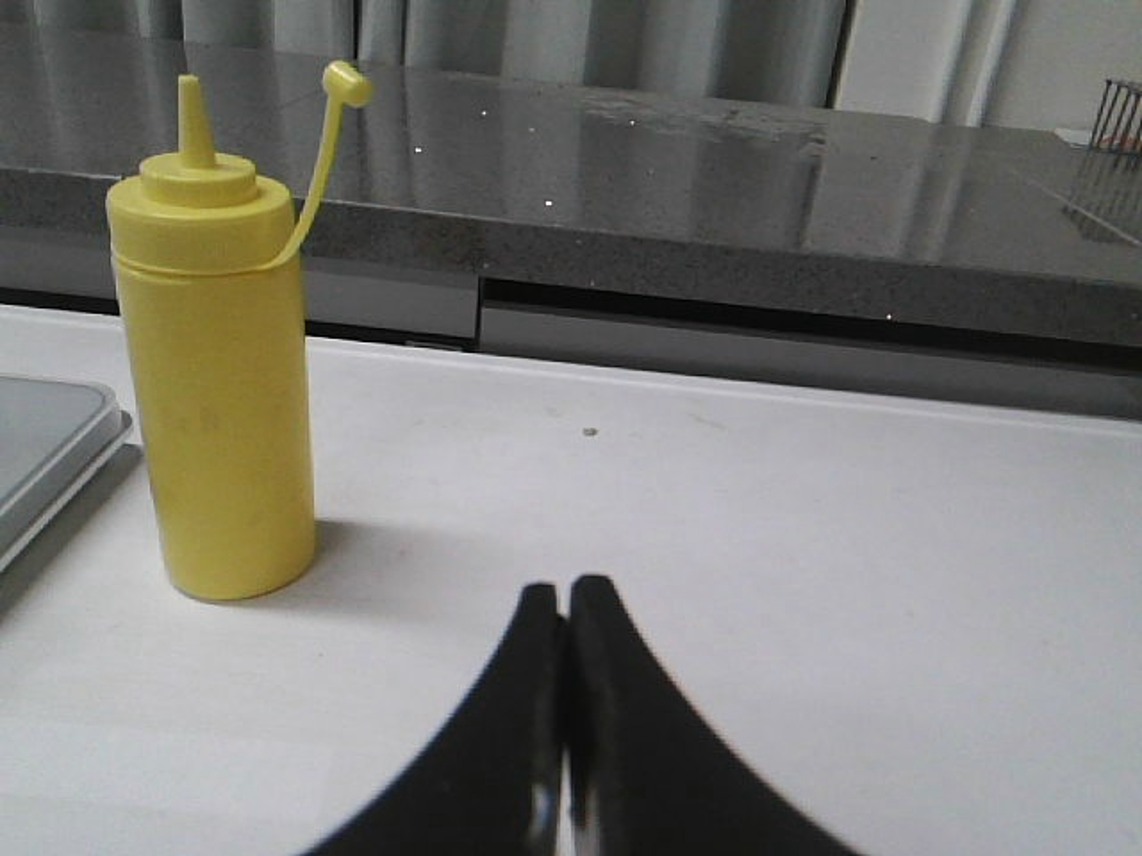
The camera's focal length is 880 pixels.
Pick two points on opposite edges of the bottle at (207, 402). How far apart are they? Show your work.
Actual span ≈ 17.6 cm
Edges: (184, 593), (237, 156)
Span in pixels = √((237 − 184)² + (593 − 156)²) = 440 px
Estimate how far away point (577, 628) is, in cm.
9.8
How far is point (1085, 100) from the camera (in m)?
1.04
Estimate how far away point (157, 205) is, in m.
0.29
